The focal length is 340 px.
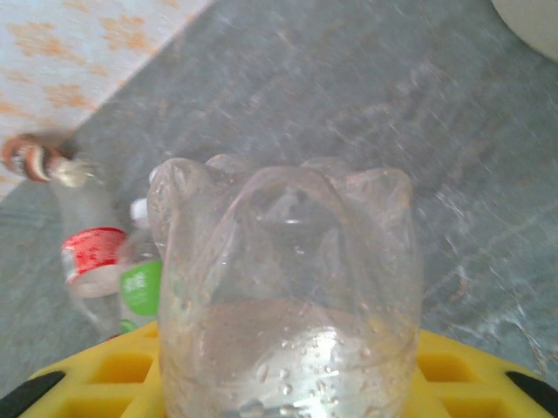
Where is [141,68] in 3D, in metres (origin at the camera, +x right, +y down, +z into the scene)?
(-0.180, -0.176, 0.432)

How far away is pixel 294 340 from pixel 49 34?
465mm

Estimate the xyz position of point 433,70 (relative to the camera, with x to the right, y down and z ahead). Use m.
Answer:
(0.097, -0.088, 0.218)

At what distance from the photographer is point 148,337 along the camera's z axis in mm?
78

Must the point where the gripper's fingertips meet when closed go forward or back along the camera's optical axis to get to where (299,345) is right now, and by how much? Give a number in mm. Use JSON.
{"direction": "back", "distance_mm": 33}

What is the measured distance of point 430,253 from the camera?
20.1cm

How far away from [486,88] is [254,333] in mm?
207

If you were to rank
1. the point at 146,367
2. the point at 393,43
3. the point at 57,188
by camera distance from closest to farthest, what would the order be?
the point at 146,367 → the point at 393,43 → the point at 57,188

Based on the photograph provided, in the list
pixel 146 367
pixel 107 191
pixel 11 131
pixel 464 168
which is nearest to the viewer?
pixel 146 367

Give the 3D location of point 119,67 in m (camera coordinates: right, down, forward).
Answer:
(-0.210, -0.179, 0.436)

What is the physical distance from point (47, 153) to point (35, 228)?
146 millimetres

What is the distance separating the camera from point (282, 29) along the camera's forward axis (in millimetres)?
301

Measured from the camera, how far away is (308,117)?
26.8cm

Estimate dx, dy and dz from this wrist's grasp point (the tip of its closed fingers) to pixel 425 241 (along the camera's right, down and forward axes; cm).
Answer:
(8.5, -1.4, 11.0)

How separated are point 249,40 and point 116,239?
23.7 centimetres

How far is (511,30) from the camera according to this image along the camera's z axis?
0.642 feet

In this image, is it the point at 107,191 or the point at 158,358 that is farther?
the point at 107,191

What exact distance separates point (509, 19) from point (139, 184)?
14.17 inches

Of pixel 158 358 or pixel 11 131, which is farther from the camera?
pixel 11 131

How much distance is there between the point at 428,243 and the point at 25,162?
51.8 centimetres

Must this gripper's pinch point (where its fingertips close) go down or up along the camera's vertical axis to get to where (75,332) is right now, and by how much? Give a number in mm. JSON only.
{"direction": "down", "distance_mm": 120}

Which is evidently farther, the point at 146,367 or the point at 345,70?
the point at 345,70

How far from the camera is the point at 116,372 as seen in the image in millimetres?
65

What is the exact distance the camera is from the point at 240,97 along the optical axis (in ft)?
1.039

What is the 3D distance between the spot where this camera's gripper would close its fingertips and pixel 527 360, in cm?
14.7

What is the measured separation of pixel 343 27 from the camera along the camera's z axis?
0.264m

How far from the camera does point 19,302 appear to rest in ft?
1.715
